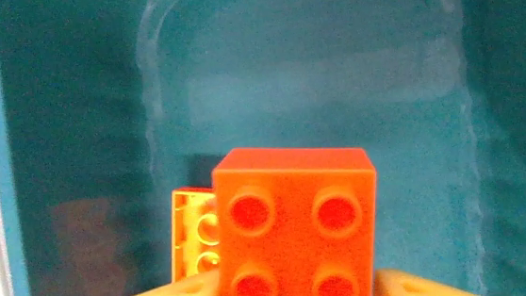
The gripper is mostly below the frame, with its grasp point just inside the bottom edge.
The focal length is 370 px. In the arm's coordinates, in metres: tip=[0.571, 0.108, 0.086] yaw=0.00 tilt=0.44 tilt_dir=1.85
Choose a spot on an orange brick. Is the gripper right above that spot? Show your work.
Orange brick: at (296, 208)
Spot straight below the gripper: (302, 287)
Error right in the picture: about 0.001 m
Error up in the picture: about 0.023 m
Picture right, in the arm's axes = (cos(yaw), sin(yaw)) = (cos(0.00), sin(0.00)) = (1.000, 0.000)
Picture up, in the arm's axes = (-sin(yaw), cos(yaw)) = (0.000, 1.000)
Move = error right * picture right + error up * picture up = 0.001 * (1.000, 0.000) + 0.023 * (0.000, 1.000) = (0.001, 0.023) m
Goal = tip + move = (0.571, 0.108) + (0.001, 0.023) = (0.572, 0.131) m
Length of the move = sqrt(0.001^2 + 0.023^2) = 0.023 m
Lined up (within 0.02 m)? 0.023 >= 0.02, so no
